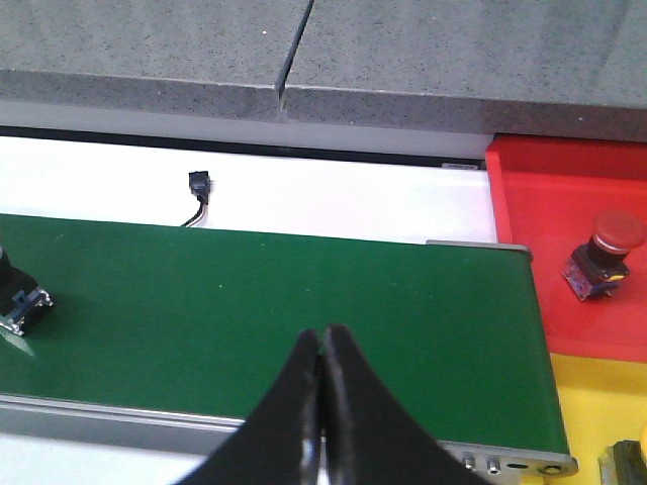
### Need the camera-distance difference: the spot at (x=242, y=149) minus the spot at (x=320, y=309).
22.9 cm

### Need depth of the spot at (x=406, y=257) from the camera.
37.5 cm

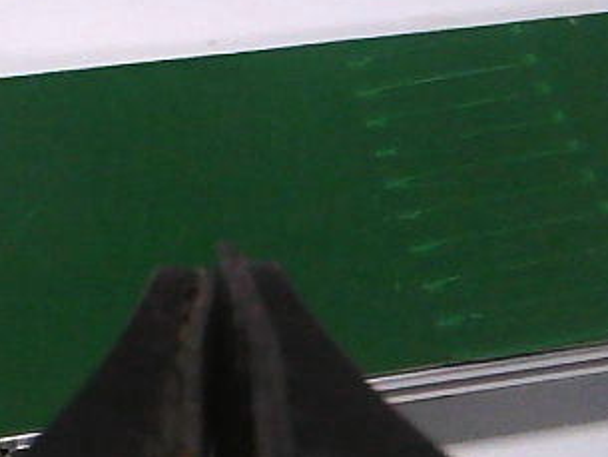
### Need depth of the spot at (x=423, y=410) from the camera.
36.2 cm

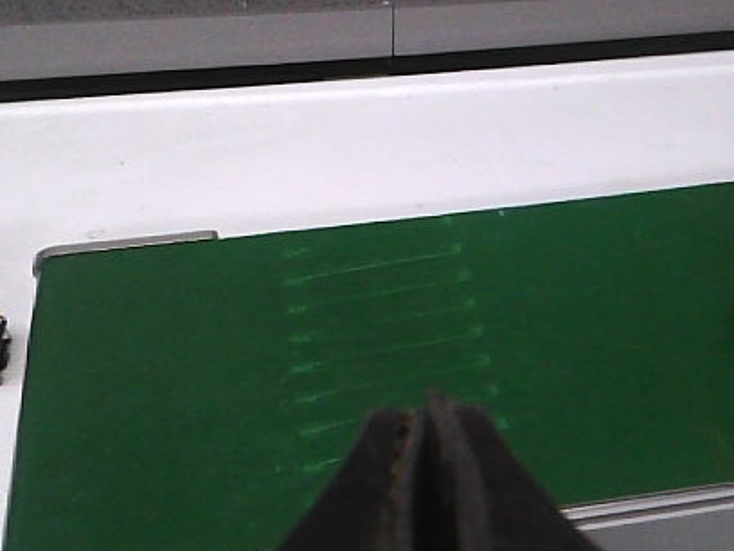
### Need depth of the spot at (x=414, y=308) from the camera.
37.5 cm

